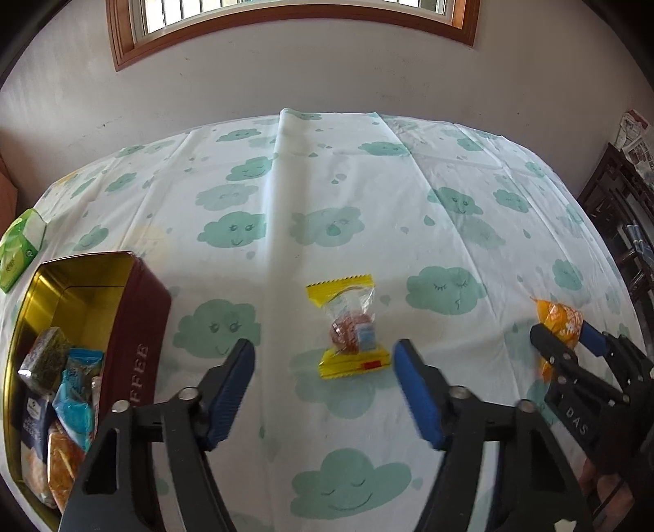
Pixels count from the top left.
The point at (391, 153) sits 28.6 centimetres from the camera.
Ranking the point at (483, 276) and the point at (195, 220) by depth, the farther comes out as the point at (195, 220).
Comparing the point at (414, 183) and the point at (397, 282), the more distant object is the point at (414, 183).
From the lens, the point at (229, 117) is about 86.1 centimetres away.
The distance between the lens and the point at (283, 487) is 10.4 centimetres.
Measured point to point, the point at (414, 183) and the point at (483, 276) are 12.7 centimetres apart.
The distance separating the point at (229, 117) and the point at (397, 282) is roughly 107.1 centimetres.
